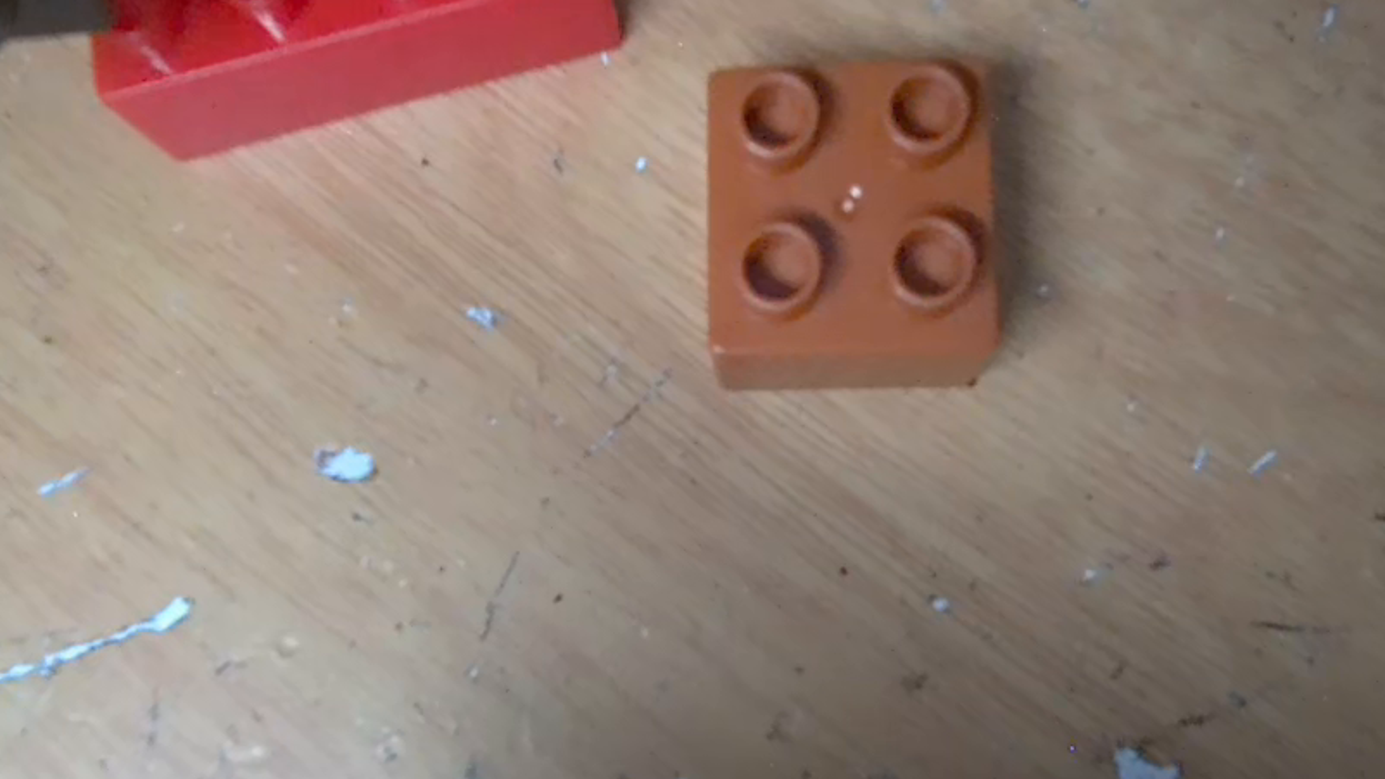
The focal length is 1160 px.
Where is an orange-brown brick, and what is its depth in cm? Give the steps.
Pixel: (850, 154)
Edge pixels: (710, 227), (992, 222)
Apparent span = √((992 - 710)² + (227 - 222)²) = 282 px
Physical span ≈ 3.1 cm
Distance = focal length × physical span / apparent span = 1160 × 3.1 / 282 = 12.8 cm
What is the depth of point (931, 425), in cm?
14.3
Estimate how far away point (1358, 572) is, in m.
0.14
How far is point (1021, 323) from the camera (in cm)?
14.4
